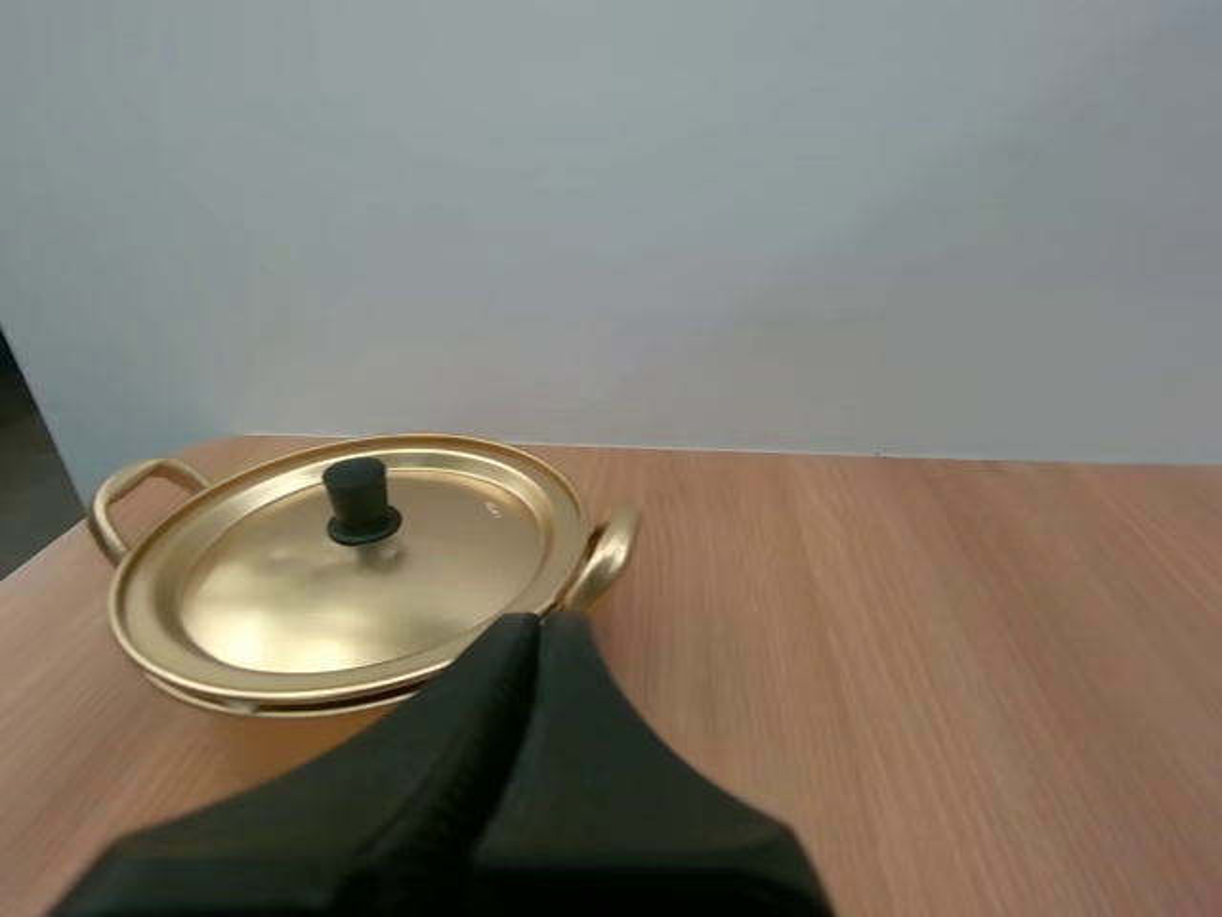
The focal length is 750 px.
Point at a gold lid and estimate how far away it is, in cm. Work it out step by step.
Position in the image: (252, 602)
Endpoints: (110, 601), (631, 544)
Size in pixels = √((631 - 110)² + (601 - 544)²) = 524 px
Physical size ≈ 17.5 cm
Depth = focal length · physical size / size in pixels = 750 · 17.5 / 524 = 25.0 cm
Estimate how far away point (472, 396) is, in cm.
50.1
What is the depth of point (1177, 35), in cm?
37.4
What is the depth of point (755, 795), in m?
0.266
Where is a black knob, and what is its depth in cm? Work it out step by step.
Position in the image: (354, 482)
Endpoints: (353, 458), (367, 543)
Size in pixels = √((367 - 353)² + (543 - 458)²) = 86 px
Physical size ≈ 3.2 cm
Depth = focal length · physical size / size in pixels = 750 · 3.2 / 86 = 27.9 cm
